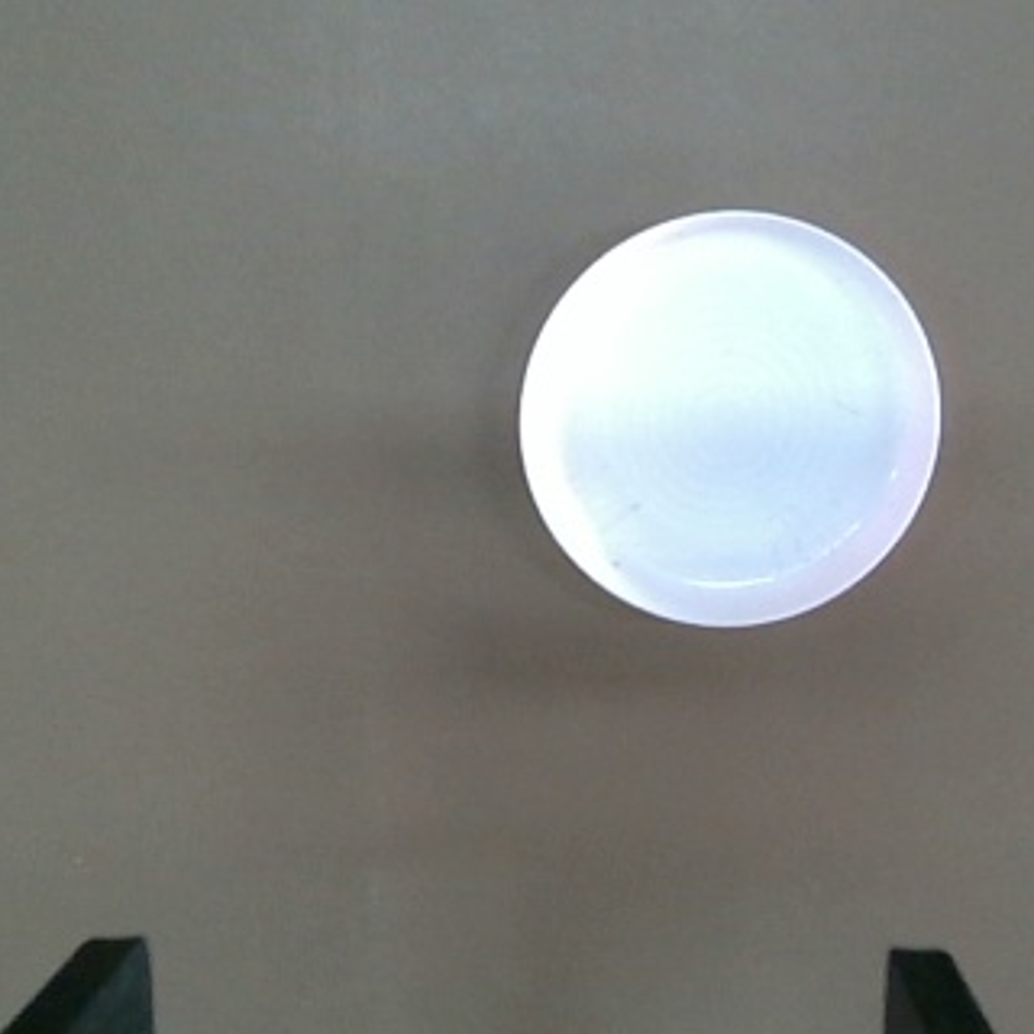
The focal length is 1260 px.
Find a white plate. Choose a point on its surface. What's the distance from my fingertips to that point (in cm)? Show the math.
Where the fingertips would meet: at (529, 977), depth ≈ 16.4 cm
White plate: at (728, 418), depth ≈ 56.3 cm
Ahead = object depth − fingertip depth = 56.3 − 16.4 = 39.9 cm
Right of the fingertips ≈ 6.3 cm
Down from the fingertips ≈ -10.6 cm
Straight-line distance = √(ahead² + right² + down²) = √(39.9² + 6.3² + (-10.6)²) = 41.8 cm
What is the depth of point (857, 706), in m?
0.601
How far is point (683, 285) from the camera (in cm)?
54.7
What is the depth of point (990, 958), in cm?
63.4
